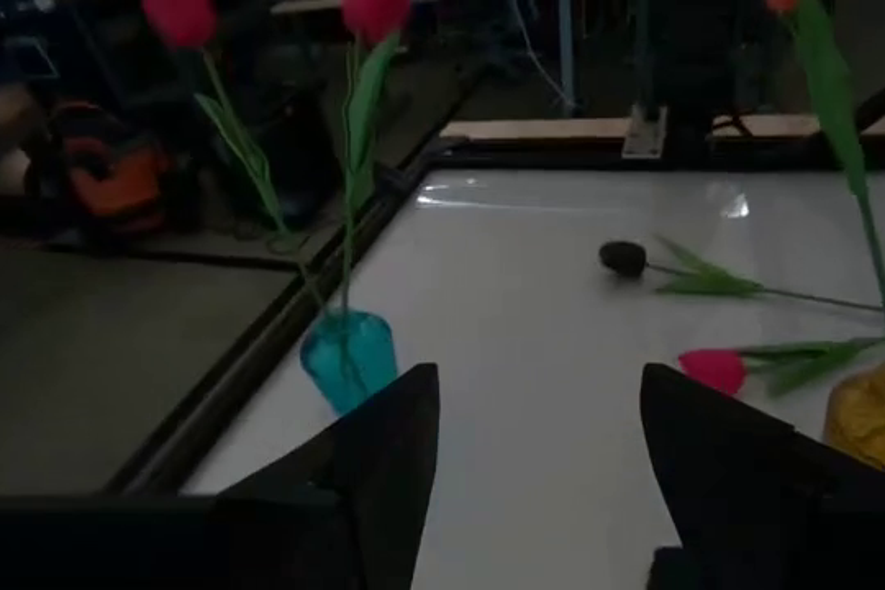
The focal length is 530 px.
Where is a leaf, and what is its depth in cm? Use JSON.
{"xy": [377, 64], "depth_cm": 31.6}
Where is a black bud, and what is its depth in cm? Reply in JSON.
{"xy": [625, 259], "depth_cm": 52.2}
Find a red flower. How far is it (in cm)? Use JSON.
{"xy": [715, 367], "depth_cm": 40.2}
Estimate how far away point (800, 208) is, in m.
0.59
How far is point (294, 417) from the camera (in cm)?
45.8
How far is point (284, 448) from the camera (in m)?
0.43
